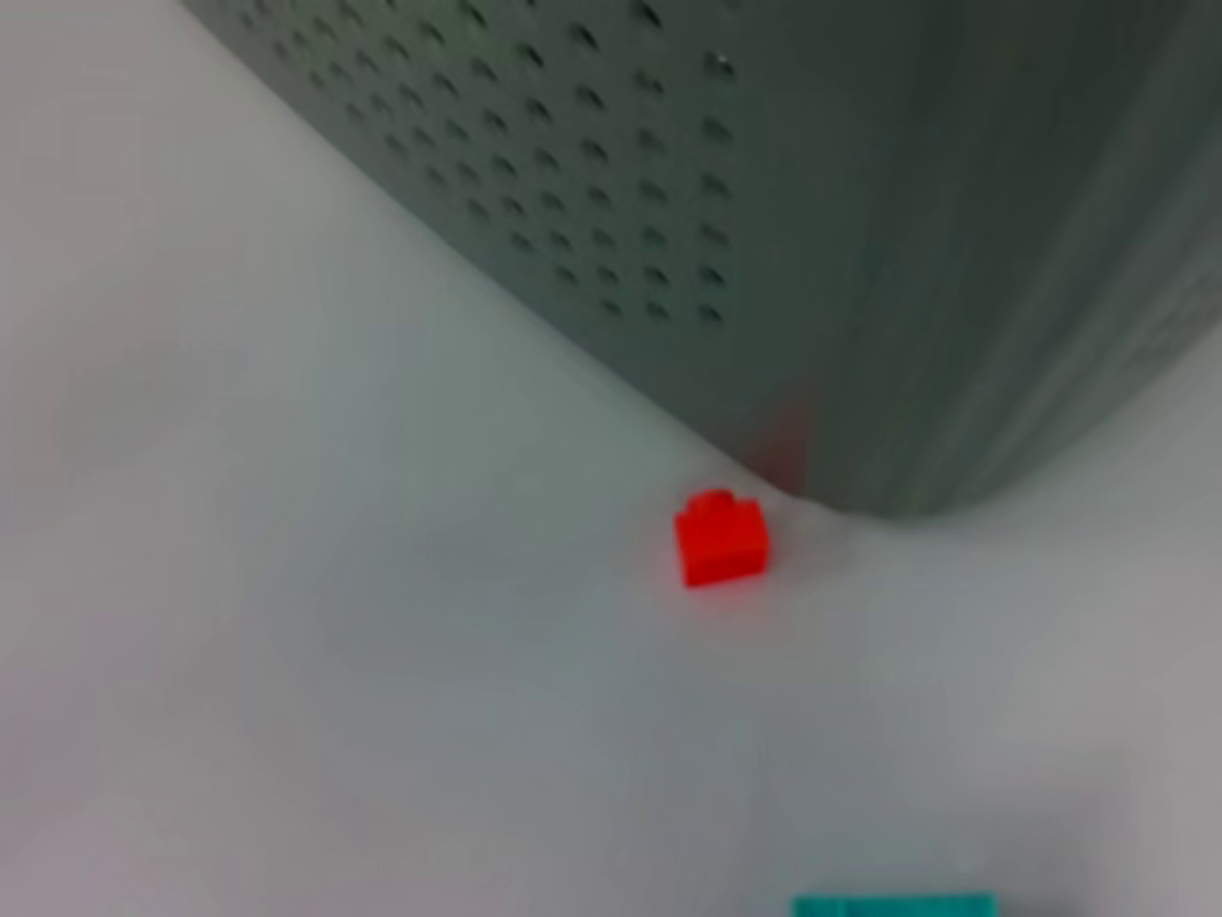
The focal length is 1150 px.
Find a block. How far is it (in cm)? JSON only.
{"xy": [724, 537], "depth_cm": 21.1}
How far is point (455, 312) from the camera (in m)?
0.25
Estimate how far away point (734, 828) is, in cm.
20.8
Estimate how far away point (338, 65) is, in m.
0.21
